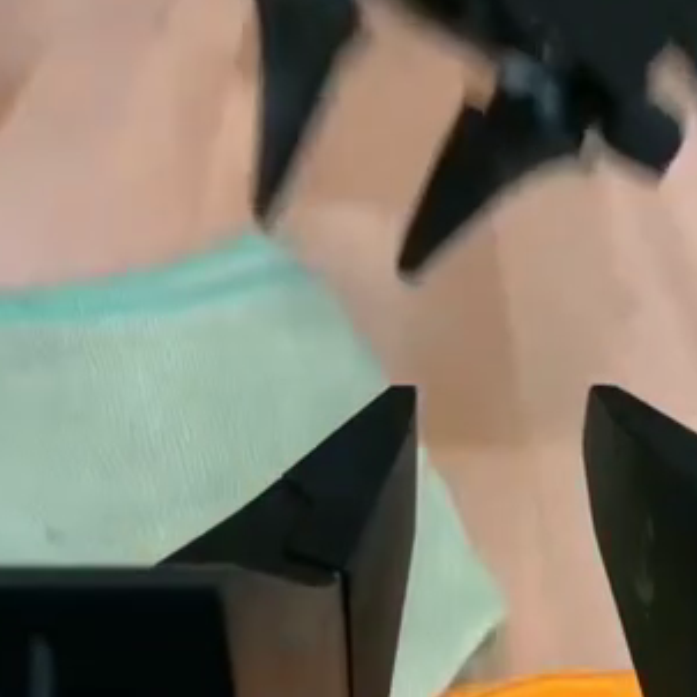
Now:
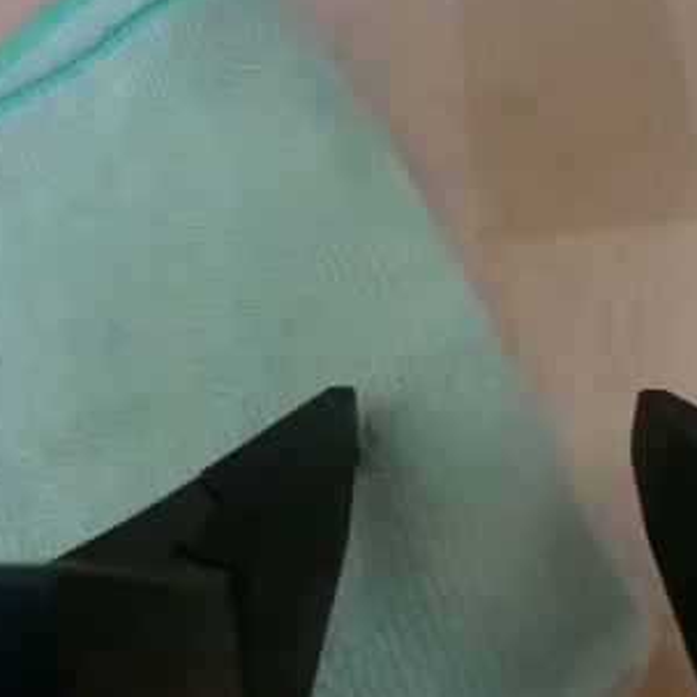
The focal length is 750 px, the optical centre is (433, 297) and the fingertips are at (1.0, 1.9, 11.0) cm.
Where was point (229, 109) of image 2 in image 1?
[303, 340]
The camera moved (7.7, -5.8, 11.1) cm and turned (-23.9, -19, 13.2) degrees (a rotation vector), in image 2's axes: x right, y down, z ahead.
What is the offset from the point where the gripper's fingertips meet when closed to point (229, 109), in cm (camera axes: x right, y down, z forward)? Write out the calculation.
Match in image 1: (303, 340)
Lens distortion: small
Without the rotation = (303, 340) rotated by (23.9, 19, -13.2) degrees = (531, 16)
Disparity in x = 531 − 229 = 302 px
Pixels from centre = 531 − 433 = 98 px
Depth = (focal length × move right − pixels from centre × move ahead) / disparity = (750 × 7.7 − 98 × 11.1) / 302 = (5775 − 1087.8) / 302 = 4687.2 / 302 = 15.5 cm
Right of the camera = (x − centre x) × depth / focal length = (229 − 433) × 15.5 / 750 = -4.2 cm
Down from the camera = (y − centre y) × depth / focal length = (109 − 297) × 15.5 / 750 = -3.9 cm
Offset = (right, down, depth) − fingertips = (-4.2, -3.9, 15.5) − (1.0, 1.9, 11.0) = (-5.2, -5.8, 4.5) cm
Is that point where the fingertips would close? no
